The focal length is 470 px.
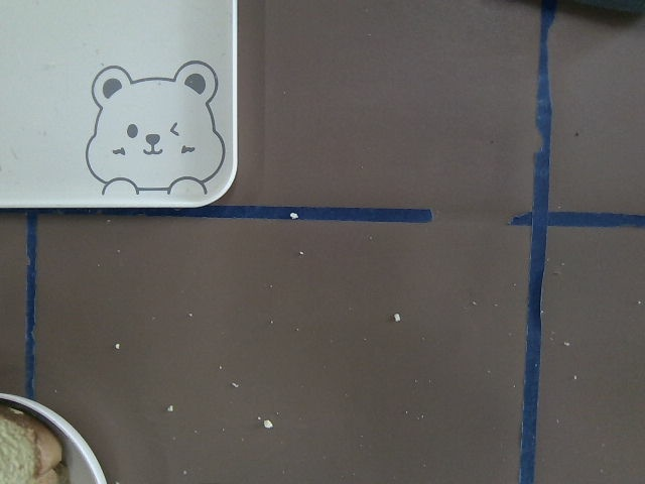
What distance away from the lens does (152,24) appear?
36.5 centimetres

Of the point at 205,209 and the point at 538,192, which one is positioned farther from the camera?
the point at 205,209

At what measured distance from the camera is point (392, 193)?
33.8 centimetres

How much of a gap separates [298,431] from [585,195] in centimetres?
26.6

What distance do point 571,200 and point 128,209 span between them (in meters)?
0.330

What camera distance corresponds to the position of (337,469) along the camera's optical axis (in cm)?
34.8

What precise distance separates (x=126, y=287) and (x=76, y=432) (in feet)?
0.390

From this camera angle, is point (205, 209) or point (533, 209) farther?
point (205, 209)

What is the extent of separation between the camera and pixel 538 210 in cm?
32.2

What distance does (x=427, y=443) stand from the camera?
0.337m

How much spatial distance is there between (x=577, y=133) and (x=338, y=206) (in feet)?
0.562

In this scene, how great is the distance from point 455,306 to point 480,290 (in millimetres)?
20

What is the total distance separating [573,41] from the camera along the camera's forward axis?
1.036 ft

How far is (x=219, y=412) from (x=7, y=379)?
191 millimetres

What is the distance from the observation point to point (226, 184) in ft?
1.168

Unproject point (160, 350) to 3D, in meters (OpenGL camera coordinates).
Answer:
(-0.130, -0.088, -0.371)

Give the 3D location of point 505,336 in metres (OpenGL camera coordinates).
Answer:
(0.127, -0.067, -0.327)

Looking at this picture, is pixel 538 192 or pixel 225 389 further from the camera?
pixel 225 389

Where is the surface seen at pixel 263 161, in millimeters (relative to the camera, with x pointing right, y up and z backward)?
(-46, 60, -354)

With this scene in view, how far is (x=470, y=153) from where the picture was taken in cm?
32.8

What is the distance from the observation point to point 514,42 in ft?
1.056
